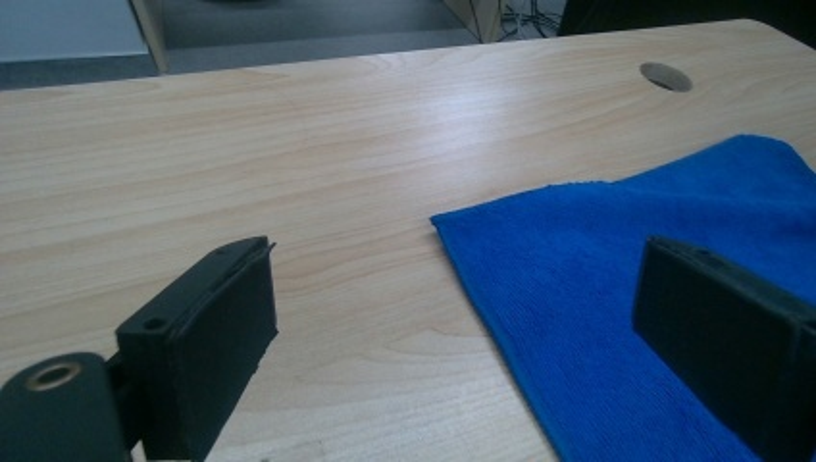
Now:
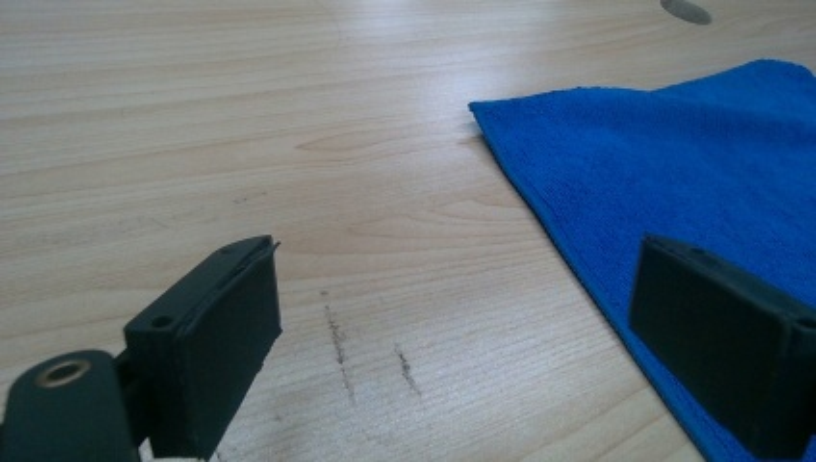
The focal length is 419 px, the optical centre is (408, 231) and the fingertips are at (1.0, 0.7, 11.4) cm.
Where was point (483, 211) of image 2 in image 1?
[442, 343]
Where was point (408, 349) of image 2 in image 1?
out of view
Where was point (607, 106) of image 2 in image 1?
[577, 207]
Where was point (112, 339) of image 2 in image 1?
out of view
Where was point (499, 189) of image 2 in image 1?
[460, 314]
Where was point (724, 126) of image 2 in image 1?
[702, 219]
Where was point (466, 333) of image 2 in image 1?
out of view
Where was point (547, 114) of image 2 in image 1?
[514, 219]
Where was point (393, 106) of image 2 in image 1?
[354, 218]
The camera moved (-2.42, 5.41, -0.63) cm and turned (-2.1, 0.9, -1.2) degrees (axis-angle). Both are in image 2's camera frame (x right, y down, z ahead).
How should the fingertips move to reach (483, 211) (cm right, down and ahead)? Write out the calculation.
In image 1: (442, 343)
Lens distortion: small
Without the rotation = (442, 343) rotated by (2.1, -0.9, 1.2) degrees = (433, 327)
Parallax in y = 327 - 211 = 116 px
Pixels from centre = 327 - 231 = 96 px
Depth = (focal length × move down - pixels from centre × move ahead) / parallax = (419 × 5.41 - 96 × (-0.63)) / 116 = (2266.79 - (-60.48)) / 116 = 2327.27 / 116 = 20.1 cm
Right of the camera = (x - centre x) × depth / focal length = (483 - 408) × 20.1 / 419 = 3.6 cm
Down from the camera = (y - centre y) × depth / focal length = (211 - 231) × 20.1 / 419 = -1.0 cm
From the fingertips = (right, down, depth) - fingertips = (3.6, -1.0, 20.1) - (1.0, 0.7, 11.4) = (2.6, -1.7, 8.7) cm
If I closed now, would that point be between the fingertips? no
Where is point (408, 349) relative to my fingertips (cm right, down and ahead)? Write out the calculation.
In image 1: out of view, so can't triangulate
Depth by eye ≈ 15.3 cm
Right of the camera = (x - centre x) × depth / focal length = (408 - 408) × 15.3 / 419 = 0.0 cm
Down from the camera = (y - centre y) × depth / focal length = (349 - 231) × 15.3 / 419 = 4.3 cm
From the fingertips = (right, down, depth) - fingertips = (0.0, 4.3, 15.3) - (1.0, 0.7, 11.4) = (-1.0, 3.6, 3.9) cm
If I closed now, would that point be between the fingertips? no
